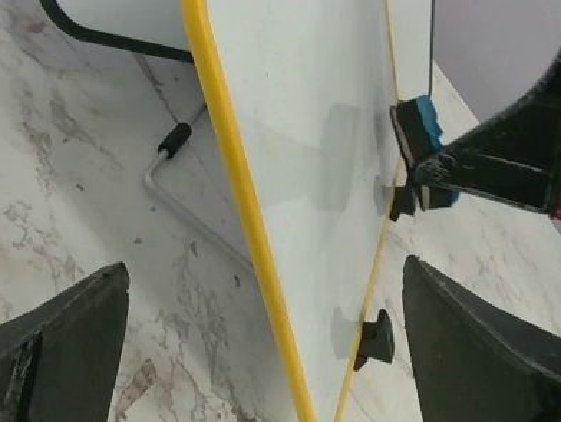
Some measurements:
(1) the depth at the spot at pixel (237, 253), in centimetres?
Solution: approximately 31.6 cm
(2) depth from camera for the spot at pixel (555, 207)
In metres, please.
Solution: approximately 0.310 m
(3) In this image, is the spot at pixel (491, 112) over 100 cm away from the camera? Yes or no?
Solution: no
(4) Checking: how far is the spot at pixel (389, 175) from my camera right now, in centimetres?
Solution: approximately 40.7 cm
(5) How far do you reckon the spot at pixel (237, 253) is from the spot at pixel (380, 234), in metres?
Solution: approximately 0.106 m
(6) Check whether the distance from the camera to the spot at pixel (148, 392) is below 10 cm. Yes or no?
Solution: no
